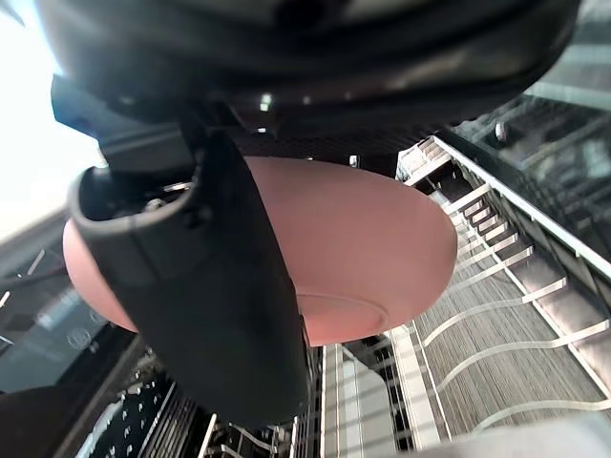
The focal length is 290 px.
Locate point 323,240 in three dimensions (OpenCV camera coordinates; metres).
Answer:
(0.003, 0.002, 0.081)

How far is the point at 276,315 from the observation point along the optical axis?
0.208 feet

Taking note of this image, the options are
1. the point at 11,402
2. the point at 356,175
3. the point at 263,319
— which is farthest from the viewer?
the point at 11,402

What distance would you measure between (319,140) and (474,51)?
0.034 meters

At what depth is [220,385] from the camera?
6.7 cm

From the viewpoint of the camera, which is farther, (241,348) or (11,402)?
(11,402)

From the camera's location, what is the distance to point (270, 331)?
6.3 centimetres

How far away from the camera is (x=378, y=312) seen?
0.342ft

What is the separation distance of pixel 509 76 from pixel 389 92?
20 millimetres

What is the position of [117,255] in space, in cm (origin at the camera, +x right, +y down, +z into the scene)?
(-3.2, 0.3, 4.7)

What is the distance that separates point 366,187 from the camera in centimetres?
8.3

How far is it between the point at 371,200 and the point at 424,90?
0.038m

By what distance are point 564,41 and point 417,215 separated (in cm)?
5.2

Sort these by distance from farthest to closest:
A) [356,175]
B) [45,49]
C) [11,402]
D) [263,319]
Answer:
[11,402], [356,175], [263,319], [45,49]

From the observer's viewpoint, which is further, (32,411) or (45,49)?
(32,411)

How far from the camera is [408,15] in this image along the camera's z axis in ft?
0.130

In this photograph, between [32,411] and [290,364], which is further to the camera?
[32,411]

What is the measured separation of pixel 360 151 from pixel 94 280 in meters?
0.105

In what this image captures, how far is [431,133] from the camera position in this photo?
2.63 inches

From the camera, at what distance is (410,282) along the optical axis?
0.096 meters

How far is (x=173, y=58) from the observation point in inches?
1.64

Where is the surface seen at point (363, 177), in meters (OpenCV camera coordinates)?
(0.015, -0.016, 0.082)
